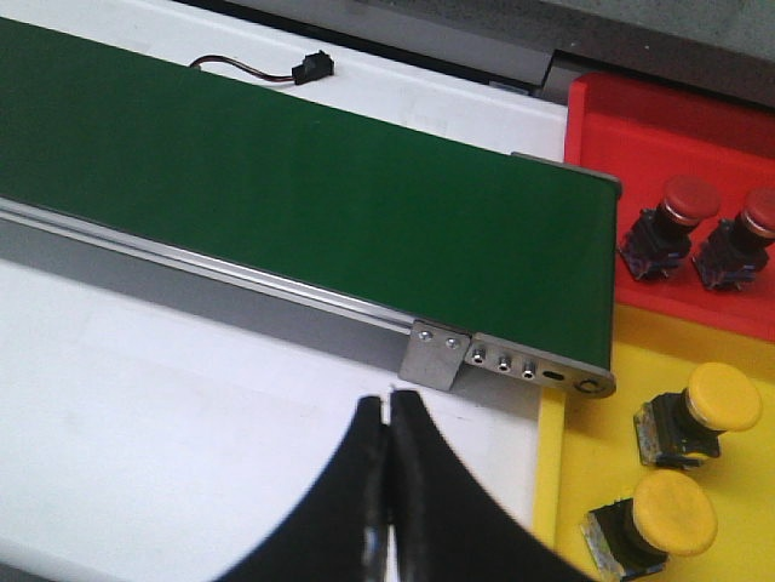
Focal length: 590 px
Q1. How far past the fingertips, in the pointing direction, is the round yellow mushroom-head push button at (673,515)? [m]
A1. 0.118 m

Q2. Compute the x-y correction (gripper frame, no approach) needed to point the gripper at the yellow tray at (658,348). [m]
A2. 0.186 m right, 0.117 m down

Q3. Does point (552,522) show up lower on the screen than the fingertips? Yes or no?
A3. yes

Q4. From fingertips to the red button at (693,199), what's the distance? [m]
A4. 0.349 m

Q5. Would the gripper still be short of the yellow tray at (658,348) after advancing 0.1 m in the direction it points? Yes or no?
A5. yes

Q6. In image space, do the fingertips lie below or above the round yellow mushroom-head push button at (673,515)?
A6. above

